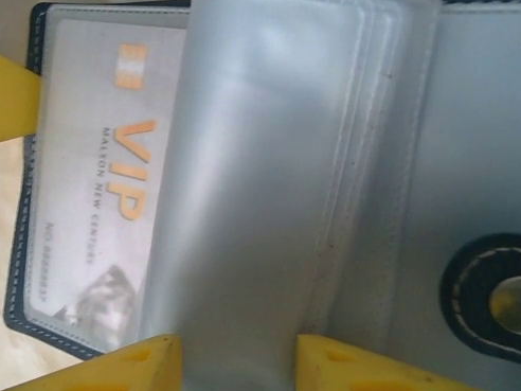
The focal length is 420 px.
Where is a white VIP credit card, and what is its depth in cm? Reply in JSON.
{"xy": [110, 73], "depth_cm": 11.0}
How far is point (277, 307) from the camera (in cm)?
8.8
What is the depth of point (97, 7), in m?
0.11
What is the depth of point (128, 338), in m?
0.11
